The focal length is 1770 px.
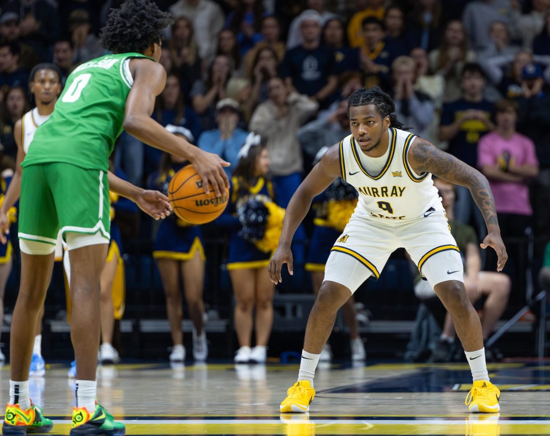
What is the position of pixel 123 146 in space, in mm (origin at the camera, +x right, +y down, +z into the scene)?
(-1867, -885, 21811)

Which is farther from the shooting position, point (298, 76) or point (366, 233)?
point (298, 76)

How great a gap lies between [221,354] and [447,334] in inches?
137

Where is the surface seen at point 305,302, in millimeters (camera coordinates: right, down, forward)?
(335, 937, 19578)

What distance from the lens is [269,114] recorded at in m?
21.7

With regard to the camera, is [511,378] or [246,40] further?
[246,40]

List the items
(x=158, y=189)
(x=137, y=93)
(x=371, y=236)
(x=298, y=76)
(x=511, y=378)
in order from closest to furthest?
(x=137, y=93) → (x=371, y=236) → (x=511, y=378) → (x=158, y=189) → (x=298, y=76)

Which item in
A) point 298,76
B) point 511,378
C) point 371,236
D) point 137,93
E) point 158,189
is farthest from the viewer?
point 298,76

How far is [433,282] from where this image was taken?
10649 millimetres

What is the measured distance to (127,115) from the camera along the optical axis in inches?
334

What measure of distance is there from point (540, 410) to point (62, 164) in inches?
131

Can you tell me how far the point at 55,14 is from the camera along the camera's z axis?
25280 mm

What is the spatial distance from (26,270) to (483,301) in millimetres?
10323

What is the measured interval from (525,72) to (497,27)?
1.61 meters

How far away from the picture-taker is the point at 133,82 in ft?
28.9

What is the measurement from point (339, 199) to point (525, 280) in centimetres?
314

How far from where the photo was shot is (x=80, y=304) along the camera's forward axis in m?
8.36

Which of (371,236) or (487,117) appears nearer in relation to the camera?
(371,236)

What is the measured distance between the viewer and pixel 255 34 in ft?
79.9

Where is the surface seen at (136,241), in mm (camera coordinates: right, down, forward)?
(-1642, 280, 20968)

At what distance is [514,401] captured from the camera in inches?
439

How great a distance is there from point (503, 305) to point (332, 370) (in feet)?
8.88

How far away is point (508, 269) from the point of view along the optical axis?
20205mm
